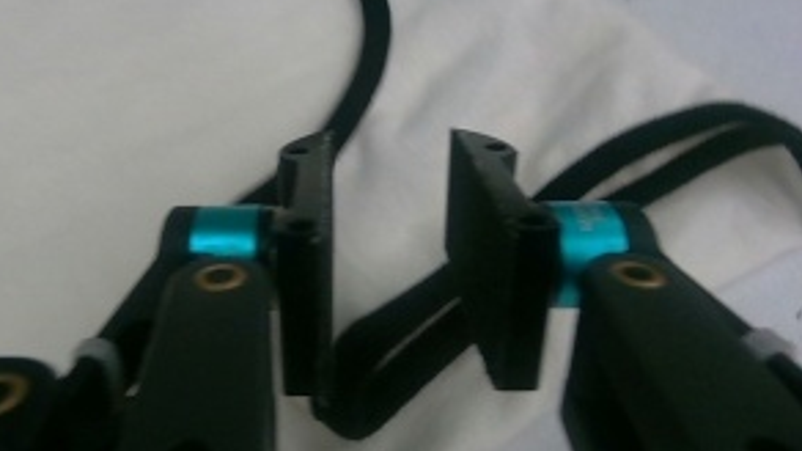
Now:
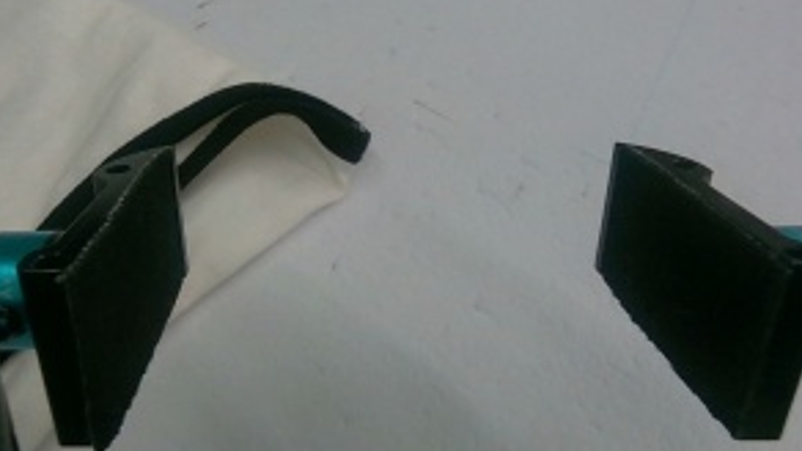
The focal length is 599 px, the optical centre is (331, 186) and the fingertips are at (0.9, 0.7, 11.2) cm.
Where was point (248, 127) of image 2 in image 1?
[745, 151]
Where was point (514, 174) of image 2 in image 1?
out of view
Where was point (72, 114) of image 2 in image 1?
[535, 84]
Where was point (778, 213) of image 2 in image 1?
out of view
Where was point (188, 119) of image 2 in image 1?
[680, 125]
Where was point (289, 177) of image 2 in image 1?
[761, 210]
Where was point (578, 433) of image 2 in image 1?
out of view
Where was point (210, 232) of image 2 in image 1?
[692, 246]
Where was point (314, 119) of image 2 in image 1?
out of view
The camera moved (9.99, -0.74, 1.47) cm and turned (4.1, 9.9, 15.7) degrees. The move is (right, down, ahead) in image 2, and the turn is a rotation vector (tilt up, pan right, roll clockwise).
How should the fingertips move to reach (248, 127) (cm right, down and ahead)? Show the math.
Same point in image 1: (745, 151)
Lens distortion: small
With the camera's turn undone = (745, 151) rotated by (-4.1, -9.9, -15.7) degrees = (590, 108)
Shift in x = 590 - 248 = 342 px
Pixels from centre = 590 - 331 = 259 px
Depth = (focal length · move right - pixels from centre · move ahead) / shift = (599 · 9.99 - 259 · 1.47) / 342 = (5984.01 - 380.73) / 342 = 5603.28 / 342 = 16.4 cm
Right of the camera = (x - centre x) · depth / focal length = (248 - 331) · 16.4 / 599 = -2.3 cm
Down from the camera = (y - centre y) · depth / focal length = (127 - 186) · 16.4 / 599 = -1.6 cm
From the fingertips = (right, down, depth) - fingertips = (-2.3, -1.6, 16.4) - (0.9, 0.7, 11.2) = (-3.2, -2.3, 5.2) cm
Between the fingers? no
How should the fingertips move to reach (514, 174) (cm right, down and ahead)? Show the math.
Same point in image 1: out of view, so can't triangulate
Depth by eye ≈ 18.1 cm
Right of the camera = (x - centre x) · depth / focal length = (514 - 331) · 18.1 / 599 = 5.5 cm
Down from the camera = (y - centre y) · depth / focal length = (174 - 186) · 18.1 / 599 = -0.4 cm
From the fingertips = (right, down, depth) - fingertips = (5.5, -0.4, 18.1) - (0.9, 0.7, 11.2) = (4.6, -1.1, 6.9) cm
Between the fingers? no
